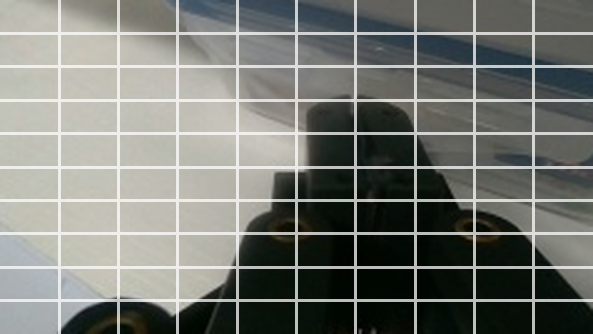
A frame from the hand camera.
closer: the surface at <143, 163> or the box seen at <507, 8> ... box seen at <507, 8>
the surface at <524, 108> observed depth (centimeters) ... 9.1
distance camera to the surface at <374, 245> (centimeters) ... 8.1
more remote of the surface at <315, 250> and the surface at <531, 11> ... surface at <531, 11>
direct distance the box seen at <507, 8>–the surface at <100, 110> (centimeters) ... 12.6
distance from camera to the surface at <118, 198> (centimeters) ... 15.1
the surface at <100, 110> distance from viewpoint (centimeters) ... 17.0
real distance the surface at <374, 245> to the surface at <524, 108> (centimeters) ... 3.6
